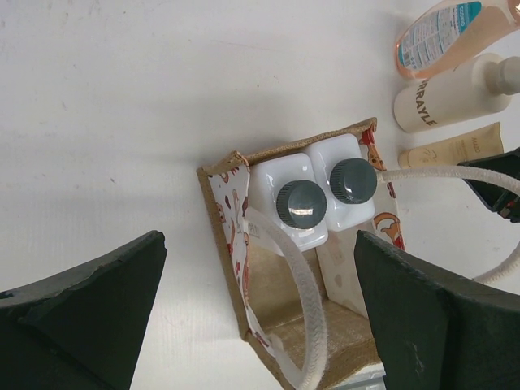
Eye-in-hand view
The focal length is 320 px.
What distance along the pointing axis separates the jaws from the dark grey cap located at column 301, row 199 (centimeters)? 6.1 cm
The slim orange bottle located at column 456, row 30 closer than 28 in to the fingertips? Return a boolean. True
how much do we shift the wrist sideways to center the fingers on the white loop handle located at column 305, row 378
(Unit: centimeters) 2.4 cm right
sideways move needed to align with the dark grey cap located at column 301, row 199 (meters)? 0.028 m right
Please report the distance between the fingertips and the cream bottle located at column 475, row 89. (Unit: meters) 0.346 m
